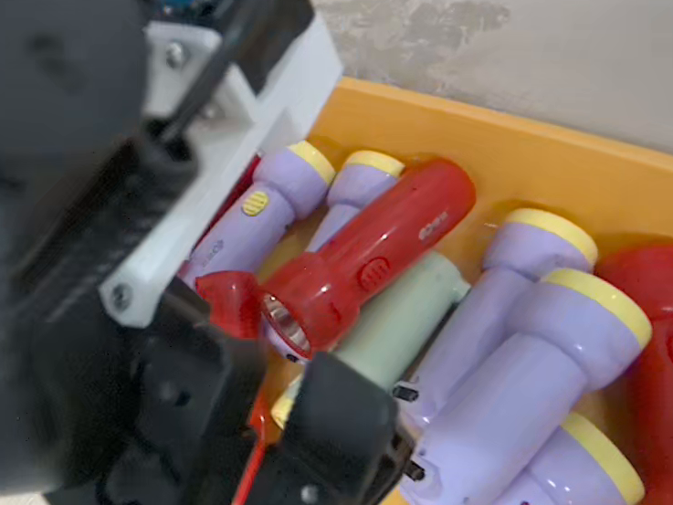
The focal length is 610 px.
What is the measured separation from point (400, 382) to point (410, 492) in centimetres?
5.2

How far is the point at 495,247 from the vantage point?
37.9 centimetres

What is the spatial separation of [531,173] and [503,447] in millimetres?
136

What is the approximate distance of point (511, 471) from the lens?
33.2 cm

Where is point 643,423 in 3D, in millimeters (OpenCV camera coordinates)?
(129, 73, 350)

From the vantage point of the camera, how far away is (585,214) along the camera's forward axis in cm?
39.4

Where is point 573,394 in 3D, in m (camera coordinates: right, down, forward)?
(0.100, 0.061, 0.343)

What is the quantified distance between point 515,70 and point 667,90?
0.078m

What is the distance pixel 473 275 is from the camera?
41.0 cm

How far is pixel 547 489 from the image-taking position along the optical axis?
34.0 cm

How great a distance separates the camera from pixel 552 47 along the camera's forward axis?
47.3 centimetres

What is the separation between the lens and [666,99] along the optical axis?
0.450m

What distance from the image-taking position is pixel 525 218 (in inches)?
14.83

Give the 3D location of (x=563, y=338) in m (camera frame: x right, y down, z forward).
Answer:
(0.096, 0.037, 0.344)

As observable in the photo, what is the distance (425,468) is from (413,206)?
0.404 feet

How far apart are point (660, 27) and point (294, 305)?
29.7 cm

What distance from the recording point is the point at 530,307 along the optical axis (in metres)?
0.356

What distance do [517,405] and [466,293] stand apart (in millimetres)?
65
